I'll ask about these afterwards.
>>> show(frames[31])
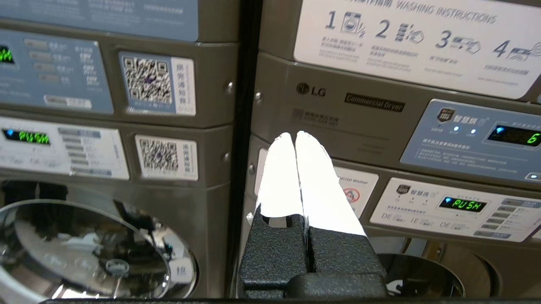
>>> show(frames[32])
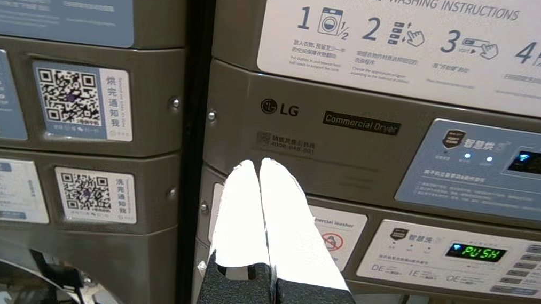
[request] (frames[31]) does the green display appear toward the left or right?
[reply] Right
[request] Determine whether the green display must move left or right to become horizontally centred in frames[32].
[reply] Left
